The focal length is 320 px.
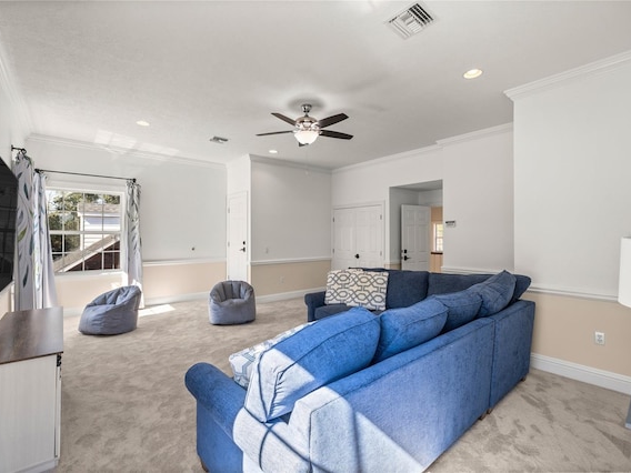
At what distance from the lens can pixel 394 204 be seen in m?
6.02

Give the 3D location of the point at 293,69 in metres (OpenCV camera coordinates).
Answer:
(-0.19, -1.46, 2.76)

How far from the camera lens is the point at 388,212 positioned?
594cm

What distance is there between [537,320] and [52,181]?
6.57m

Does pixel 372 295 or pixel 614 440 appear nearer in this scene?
pixel 614 440

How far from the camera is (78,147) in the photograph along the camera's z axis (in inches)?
194

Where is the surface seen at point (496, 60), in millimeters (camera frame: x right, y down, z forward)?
(1509, -1473, 2668)

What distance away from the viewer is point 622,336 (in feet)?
8.68

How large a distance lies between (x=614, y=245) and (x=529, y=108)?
149 cm

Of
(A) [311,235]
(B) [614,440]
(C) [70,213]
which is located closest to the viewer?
(B) [614,440]

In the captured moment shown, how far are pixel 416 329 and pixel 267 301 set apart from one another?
4681mm

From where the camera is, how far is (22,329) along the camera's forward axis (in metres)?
2.23

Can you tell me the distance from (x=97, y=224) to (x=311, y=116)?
4.08 metres

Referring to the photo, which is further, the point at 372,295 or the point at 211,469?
the point at 372,295

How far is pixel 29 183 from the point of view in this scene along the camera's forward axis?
3.56m

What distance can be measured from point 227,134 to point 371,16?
2957mm

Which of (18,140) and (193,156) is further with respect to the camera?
(193,156)

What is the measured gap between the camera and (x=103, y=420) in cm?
220

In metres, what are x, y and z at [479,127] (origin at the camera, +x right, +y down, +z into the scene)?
(2.19, -1.47, 4.27)

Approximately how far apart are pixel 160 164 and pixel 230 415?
548 centimetres

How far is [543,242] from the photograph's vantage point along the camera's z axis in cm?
305

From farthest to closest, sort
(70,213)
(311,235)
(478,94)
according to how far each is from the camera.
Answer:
(311,235) → (70,213) → (478,94)

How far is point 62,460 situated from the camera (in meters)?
1.81
